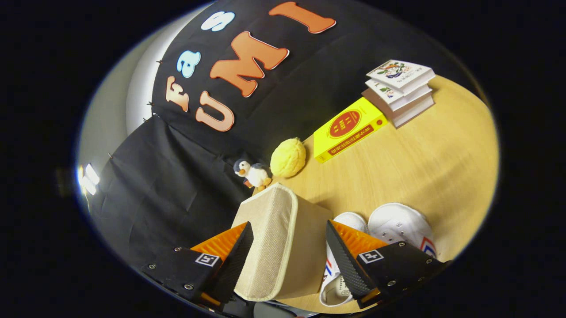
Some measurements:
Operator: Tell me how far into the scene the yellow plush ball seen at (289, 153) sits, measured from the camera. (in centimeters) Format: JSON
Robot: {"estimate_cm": 52.5}
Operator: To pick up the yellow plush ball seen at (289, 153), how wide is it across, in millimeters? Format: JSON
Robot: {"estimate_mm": 129}
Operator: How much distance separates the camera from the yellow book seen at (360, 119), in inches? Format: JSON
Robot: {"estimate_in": 14.8}
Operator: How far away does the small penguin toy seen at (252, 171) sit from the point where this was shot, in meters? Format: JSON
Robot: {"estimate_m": 0.739}
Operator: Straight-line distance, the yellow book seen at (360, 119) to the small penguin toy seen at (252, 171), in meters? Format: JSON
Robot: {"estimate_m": 0.573}
